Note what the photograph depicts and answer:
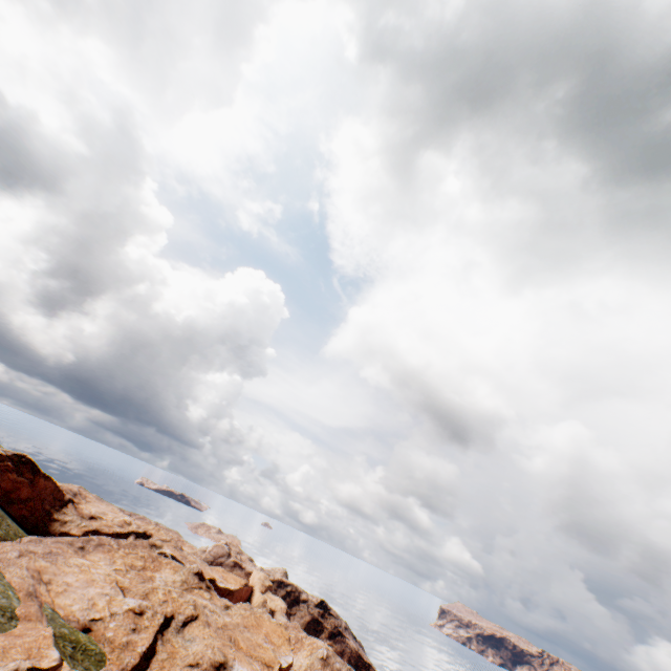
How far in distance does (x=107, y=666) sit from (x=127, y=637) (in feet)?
12.7

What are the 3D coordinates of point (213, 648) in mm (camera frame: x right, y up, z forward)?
(-12856, -32940, 35312)

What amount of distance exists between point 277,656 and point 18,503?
45962 millimetres

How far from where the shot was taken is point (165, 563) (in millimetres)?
58625

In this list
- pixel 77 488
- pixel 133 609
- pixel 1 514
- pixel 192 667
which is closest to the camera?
pixel 192 667

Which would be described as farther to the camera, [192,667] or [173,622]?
[173,622]

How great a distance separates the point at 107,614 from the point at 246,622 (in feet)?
67.8

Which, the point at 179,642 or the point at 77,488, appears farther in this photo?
the point at 77,488

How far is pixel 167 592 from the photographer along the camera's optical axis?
139 ft

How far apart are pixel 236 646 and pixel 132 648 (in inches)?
610

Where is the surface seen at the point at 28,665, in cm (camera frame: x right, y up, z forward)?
(-1731, -1861, 1894)

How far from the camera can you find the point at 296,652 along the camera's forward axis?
198 feet

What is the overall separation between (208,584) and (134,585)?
16.6 metres

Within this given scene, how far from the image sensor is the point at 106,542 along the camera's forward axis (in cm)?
5328

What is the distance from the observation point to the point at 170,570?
188ft

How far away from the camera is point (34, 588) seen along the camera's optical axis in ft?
104

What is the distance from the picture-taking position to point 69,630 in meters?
30.3

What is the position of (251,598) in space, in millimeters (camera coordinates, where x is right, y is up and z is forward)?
(-19213, -59787, 76375)

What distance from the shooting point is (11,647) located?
21609 mm

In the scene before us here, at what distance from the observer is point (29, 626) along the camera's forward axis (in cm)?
2612

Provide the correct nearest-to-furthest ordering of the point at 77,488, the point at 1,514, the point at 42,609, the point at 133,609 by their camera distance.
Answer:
1. the point at 42,609
2. the point at 133,609
3. the point at 1,514
4. the point at 77,488

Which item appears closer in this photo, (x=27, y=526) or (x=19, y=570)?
(x=19, y=570)

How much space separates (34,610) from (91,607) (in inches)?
334
